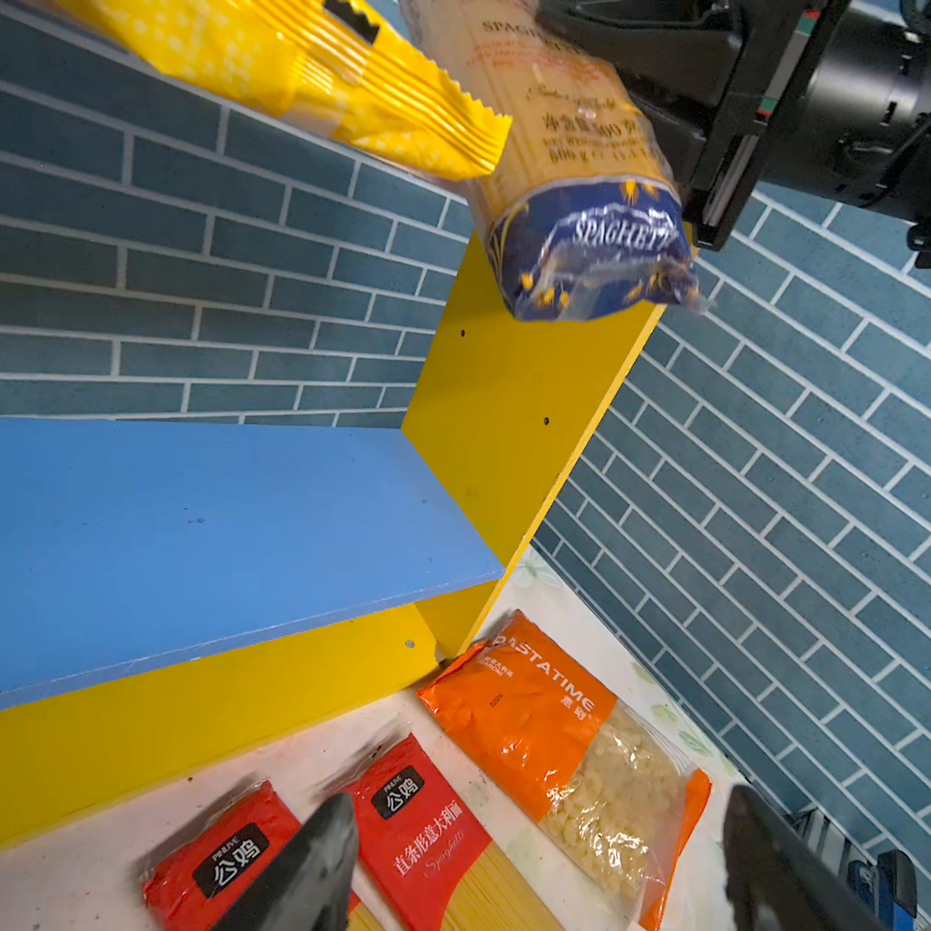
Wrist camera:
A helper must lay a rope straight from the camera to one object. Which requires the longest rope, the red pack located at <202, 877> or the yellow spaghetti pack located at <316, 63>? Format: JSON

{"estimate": "the red pack"}

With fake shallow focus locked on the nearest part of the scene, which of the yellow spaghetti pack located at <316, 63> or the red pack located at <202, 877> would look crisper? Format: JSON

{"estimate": "the yellow spaghetti pack"}

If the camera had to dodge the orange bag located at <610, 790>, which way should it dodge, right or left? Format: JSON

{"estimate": "left"}

